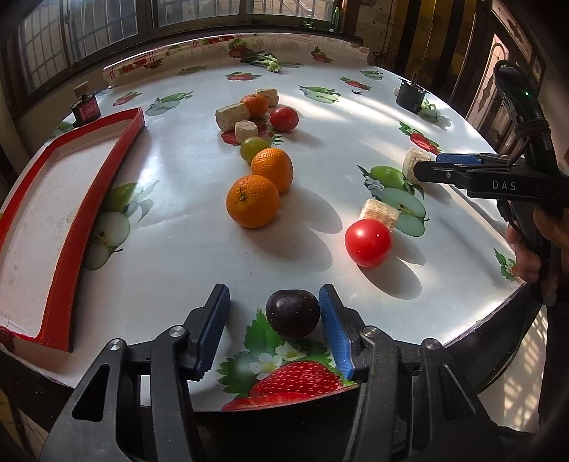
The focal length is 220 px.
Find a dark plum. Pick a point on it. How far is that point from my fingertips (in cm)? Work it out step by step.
Where the fingertips would meet: pixel (273, 290), depth ~ 13.1 cm
Dark plum: pixel (293, 313), depth ~ 10.0 cm
Forward = object depth - fingertip depth = 10.0 - 13.1 = -3.1 cm
Right of the fingertips ~ 1.0 cm
Down from the fingertips ~ 0.4 cm
Total distance = sqrt(forward**2 + right**2 + down**2) = sqrt((-3.1)**2 + 1.0**2 + 0.4**2) = 3.3 cm
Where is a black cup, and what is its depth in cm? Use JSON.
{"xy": [411, 96], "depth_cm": 32.5}
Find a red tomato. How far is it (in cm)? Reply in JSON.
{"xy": [368, 242], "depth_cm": 12.3}
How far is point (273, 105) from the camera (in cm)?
27.0
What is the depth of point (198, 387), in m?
0.089
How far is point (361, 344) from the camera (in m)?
0.072
